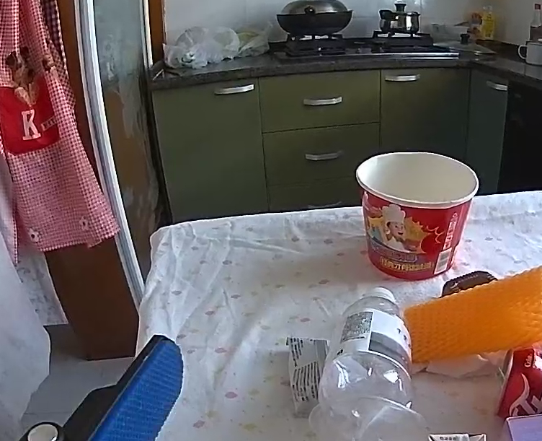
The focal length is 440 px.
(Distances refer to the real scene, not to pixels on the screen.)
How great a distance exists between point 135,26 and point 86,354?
1.142 m

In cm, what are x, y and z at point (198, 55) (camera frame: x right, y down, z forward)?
(-31.2, -65.7, 170.4)

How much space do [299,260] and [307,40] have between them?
148.1 centimetres

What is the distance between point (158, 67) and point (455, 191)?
1.467m

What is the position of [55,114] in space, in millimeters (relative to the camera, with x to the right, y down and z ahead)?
(-519, -242, 943)

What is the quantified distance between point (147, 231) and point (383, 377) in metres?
1.275

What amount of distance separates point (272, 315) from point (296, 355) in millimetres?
83

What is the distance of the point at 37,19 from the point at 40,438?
1.078 m

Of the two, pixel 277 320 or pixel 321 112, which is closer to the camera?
pixel 277 320

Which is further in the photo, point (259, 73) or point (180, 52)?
point (180, 52)

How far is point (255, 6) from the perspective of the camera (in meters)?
1.902

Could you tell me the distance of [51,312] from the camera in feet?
4.070

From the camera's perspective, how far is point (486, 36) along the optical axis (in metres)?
1.938

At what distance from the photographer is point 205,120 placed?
1.615 meters

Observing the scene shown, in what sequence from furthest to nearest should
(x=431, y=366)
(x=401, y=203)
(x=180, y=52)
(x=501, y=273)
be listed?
(x=180, y=52), (x=501, y=273), (x=401, y=203), (x=431, y=366)

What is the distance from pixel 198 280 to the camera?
510 millimetres

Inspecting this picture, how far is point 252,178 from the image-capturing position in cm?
173.2

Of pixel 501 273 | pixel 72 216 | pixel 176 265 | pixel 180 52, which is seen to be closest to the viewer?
pixel 501 273

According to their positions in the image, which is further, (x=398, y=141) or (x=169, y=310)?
(x=398, y=141)

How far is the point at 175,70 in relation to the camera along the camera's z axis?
1.656 meters

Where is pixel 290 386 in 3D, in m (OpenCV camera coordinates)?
(0.012, 0.131, 0.336)

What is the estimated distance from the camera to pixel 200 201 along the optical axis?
1.754 meters

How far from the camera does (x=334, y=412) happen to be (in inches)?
10.25
